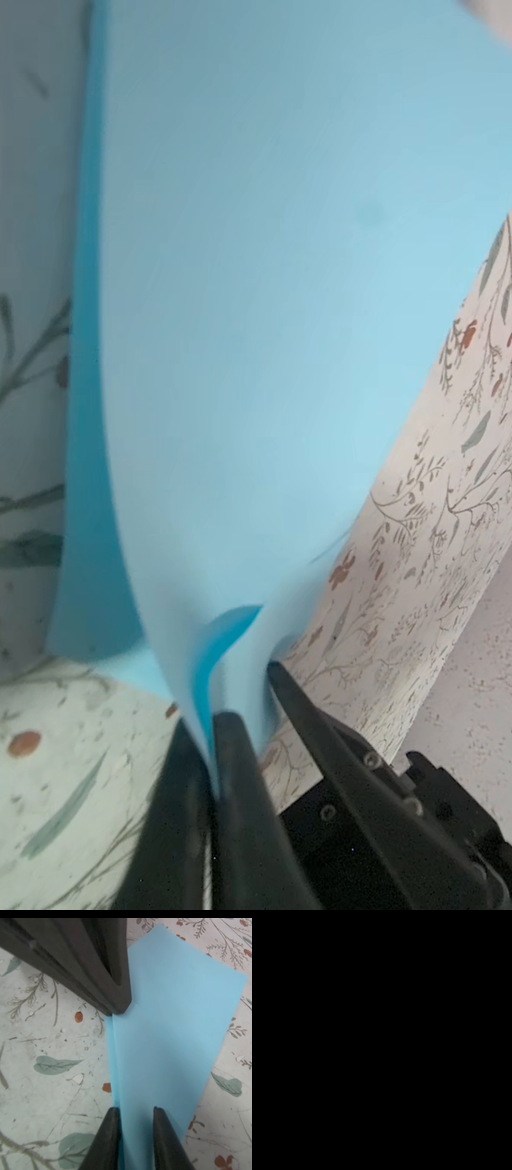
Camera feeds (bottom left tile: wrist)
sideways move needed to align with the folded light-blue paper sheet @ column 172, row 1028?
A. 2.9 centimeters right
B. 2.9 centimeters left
A.
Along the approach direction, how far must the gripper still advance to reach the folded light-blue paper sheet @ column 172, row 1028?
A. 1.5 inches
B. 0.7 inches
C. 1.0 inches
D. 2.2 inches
D.
